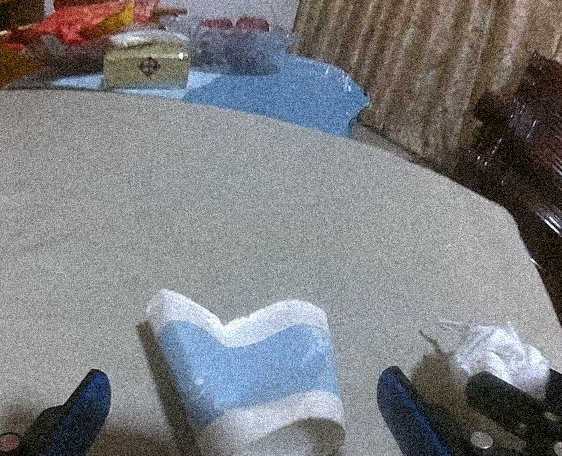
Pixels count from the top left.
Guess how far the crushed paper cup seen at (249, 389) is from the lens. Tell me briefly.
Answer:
3.8 in from the camera.
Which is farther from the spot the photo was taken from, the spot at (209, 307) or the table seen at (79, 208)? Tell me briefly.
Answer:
Farther: the table seen at (79, 208)
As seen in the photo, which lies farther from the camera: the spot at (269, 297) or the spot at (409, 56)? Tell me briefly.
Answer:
My answer is the spot at (409, 56).
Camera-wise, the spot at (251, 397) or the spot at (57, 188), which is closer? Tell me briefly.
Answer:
the spot at (251, 397)
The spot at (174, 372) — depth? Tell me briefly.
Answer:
Estimated at 4.1 in.
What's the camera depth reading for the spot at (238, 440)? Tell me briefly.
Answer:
Its depth is about 3.3 in.
